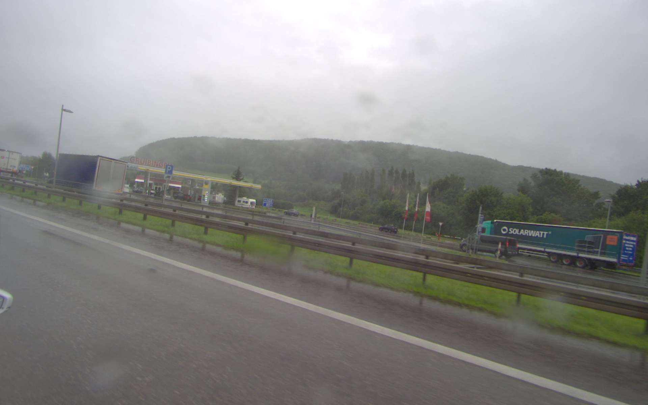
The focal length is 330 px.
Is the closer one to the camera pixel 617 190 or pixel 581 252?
pixel 581 252

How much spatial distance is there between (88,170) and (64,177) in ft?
17.5

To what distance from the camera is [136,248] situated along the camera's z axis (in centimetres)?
828

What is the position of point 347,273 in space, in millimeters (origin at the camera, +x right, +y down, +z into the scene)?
(561, 1504, 8364)

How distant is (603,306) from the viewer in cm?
601

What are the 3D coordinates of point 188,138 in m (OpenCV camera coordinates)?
(-8.84, -4.54, 21.48)

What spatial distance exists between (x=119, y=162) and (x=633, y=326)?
118ft

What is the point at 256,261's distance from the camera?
10.1 m

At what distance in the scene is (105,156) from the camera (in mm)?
30135

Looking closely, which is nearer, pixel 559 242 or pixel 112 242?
pixel 112 242

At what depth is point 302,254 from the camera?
1151cm

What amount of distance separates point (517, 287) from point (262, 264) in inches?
224

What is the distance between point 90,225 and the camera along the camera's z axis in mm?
29653

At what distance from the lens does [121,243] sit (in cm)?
865

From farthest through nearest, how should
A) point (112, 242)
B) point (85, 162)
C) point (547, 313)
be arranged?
point (85, 162), point (112, 242), point (547, 313)

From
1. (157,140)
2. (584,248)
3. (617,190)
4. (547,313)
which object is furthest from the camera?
(617,190)

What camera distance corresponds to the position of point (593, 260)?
1297 inches

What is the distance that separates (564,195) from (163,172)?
8844 centimetres

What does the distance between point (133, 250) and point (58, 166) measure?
1087 inches

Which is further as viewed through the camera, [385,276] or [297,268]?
[297,268]

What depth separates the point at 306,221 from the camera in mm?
29600

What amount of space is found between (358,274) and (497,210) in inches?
2974

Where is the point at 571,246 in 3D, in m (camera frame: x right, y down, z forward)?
(25.53, 3.47, 34.49)
